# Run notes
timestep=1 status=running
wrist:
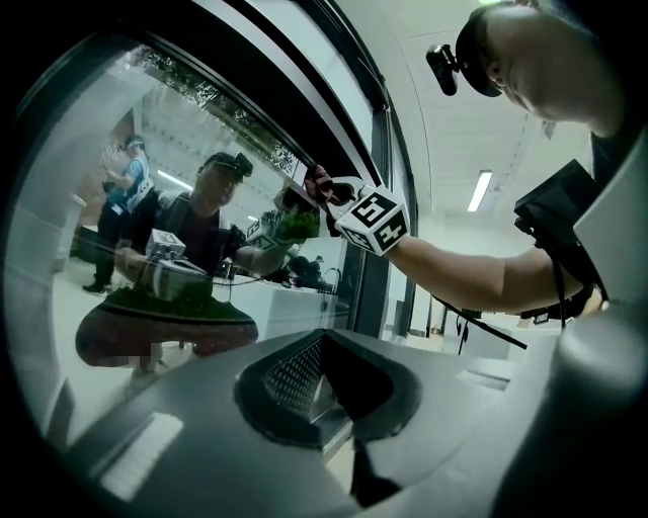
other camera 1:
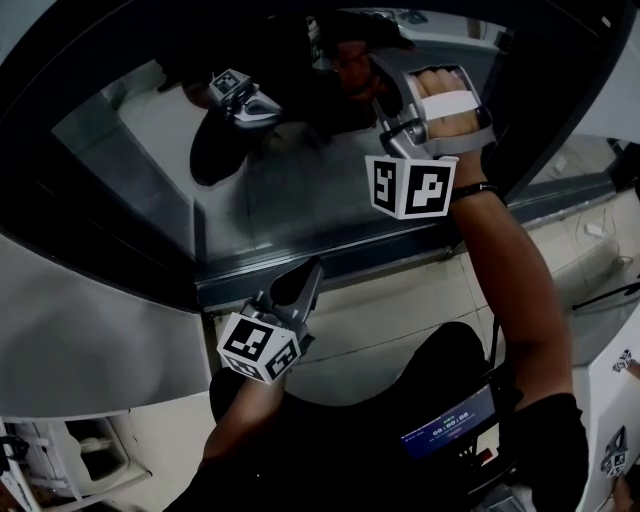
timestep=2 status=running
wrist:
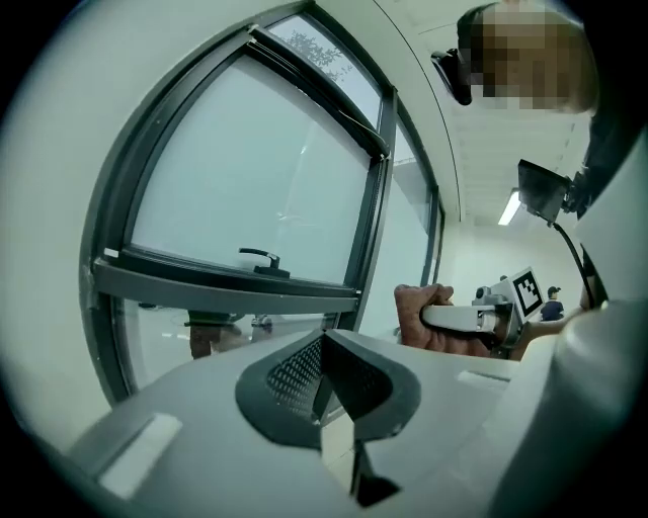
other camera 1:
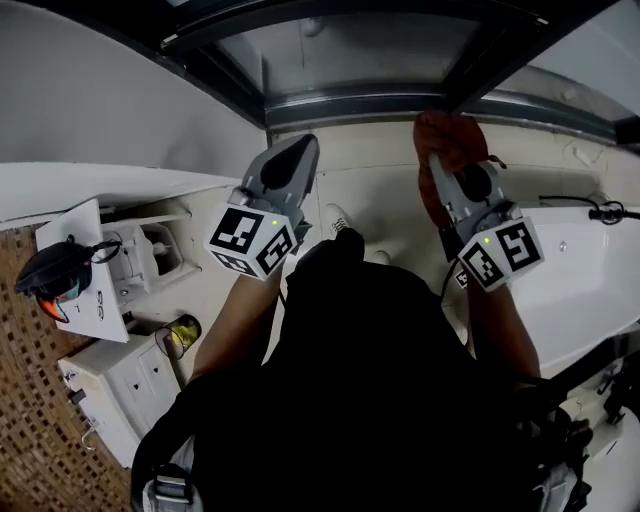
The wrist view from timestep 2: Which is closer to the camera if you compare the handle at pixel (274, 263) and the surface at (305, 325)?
handle at pixel (274, 263)
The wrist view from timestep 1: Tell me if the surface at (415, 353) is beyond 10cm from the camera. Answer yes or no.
No
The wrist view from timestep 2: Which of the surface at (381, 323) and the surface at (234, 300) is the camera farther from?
surface at (381, 323)
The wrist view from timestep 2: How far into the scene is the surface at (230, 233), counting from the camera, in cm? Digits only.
39.6
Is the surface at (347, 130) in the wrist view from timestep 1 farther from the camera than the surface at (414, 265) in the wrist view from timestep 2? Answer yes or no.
No
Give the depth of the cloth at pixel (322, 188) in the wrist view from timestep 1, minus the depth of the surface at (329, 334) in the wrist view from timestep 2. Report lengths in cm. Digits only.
16.8
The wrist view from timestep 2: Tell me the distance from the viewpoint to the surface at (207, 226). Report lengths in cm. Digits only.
35.0
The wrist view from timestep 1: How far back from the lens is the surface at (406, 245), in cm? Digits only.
24.5
